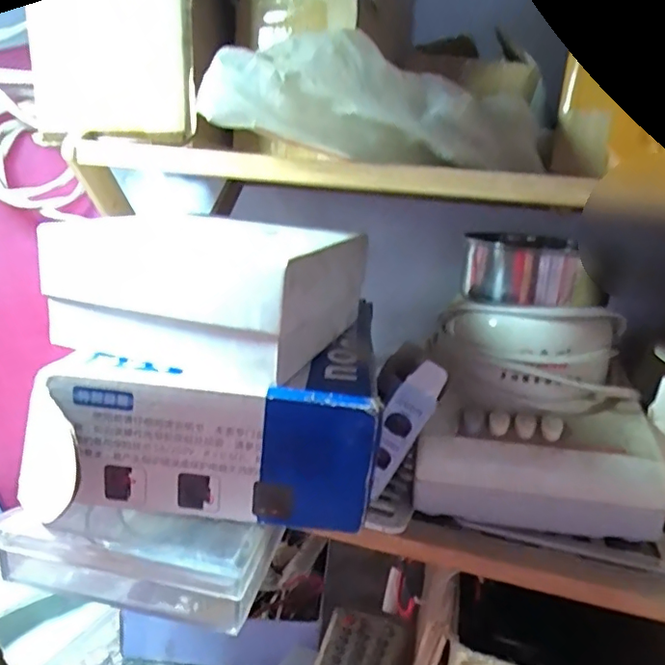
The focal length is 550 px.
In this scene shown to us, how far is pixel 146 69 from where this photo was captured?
1.560 feet

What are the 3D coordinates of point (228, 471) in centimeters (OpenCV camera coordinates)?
(-4.5, 6.1, 24.1)

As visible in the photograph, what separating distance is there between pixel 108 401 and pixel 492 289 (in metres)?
0.24

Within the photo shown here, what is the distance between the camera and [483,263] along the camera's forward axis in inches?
14.19

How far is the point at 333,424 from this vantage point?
0.23 meters

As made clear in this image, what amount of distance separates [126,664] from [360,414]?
269mm

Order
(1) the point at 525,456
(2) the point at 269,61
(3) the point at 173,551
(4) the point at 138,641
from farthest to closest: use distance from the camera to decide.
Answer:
(4) the point at 138,641 > (1) the point at 525,456 > (2) the point at 269,61 > (3) the point at 173,551

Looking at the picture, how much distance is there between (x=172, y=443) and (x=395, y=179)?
0.16 m

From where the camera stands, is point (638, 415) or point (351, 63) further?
point (638, 415)

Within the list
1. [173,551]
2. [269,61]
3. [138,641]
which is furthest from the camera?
[138,641]

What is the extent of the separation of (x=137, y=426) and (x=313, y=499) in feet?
0.27

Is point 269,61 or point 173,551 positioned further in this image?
point 269,61

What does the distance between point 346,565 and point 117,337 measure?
13.99 inches

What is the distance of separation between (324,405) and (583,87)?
19.7 cm

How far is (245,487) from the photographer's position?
24.4 centimetres

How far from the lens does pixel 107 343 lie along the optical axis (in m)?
0.26

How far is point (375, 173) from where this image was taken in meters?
0.27

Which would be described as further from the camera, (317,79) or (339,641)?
(339,641)

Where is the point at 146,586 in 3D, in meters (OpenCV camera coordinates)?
(-0.078, 0.106, 0.230)

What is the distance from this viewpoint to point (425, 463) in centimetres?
31.7

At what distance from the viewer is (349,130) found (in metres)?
0.26

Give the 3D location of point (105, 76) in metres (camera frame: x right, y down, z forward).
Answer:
(-0.162, -0.183, 0.394)

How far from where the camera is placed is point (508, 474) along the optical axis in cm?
31.4
